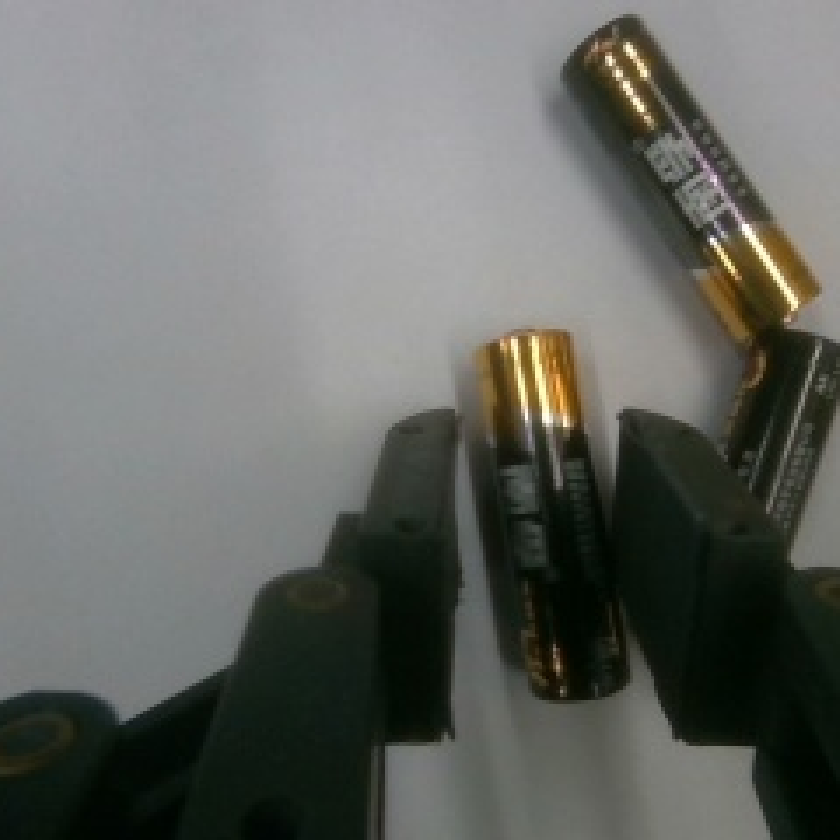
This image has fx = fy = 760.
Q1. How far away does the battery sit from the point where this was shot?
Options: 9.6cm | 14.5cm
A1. 9.6cm

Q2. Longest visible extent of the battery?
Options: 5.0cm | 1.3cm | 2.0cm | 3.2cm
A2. 5.0cm

